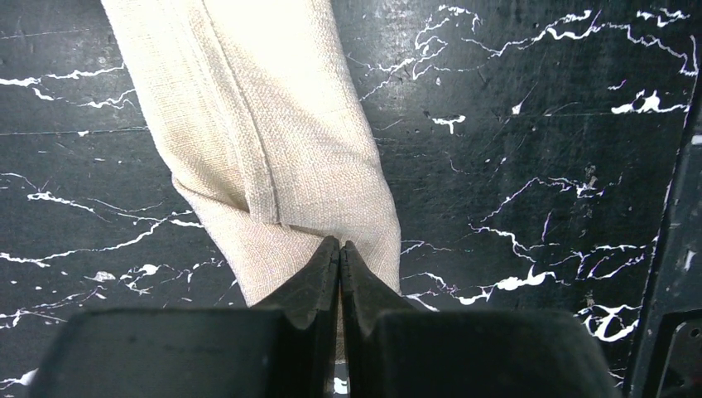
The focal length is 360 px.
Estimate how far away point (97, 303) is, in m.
0.177
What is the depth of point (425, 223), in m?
0.187
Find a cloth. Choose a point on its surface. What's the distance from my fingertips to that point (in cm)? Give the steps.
Where the fingertips would meet: at (338, 245), depth ≈ 14.9 cm
Cloth: at (257, 122), depth ≈ 12.7 cm
Ahead = object depth − fingertip depth = 12.7 − 14.9 = -2.2 cm
Right of the fingertips ≈ -2.9 cm
Down from the fingertips ≈ -4.6 cm
Total distance = √(ahead² + right² + down²) = √((-2.2)² + (-2.9)² + (-4.6)²) = 5.9 cm
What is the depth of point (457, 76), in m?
0.167
